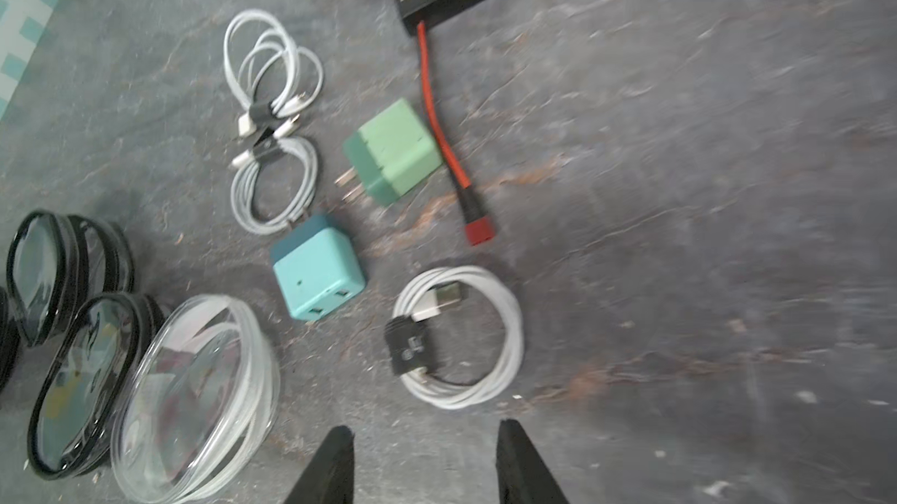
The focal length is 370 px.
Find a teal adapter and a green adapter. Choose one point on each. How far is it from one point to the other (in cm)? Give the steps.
Teal adapter: pixel (313, 257), depth ≈ 20.6 cm
Green adapter: pixel (390, 151), depth ≈ 20.7 cm
Offset across the image ≈ 7.0 cm
Depth offset = 20.7 - 20.6 = 0.1 cm
Total distance = sqrt(offset across the image^2 + depth offset^2) = sqrt(7.0^2 + 0.1^2) = 7.0 cm
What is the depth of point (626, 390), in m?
0.162
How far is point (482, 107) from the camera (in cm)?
22.6
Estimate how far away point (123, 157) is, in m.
0.344
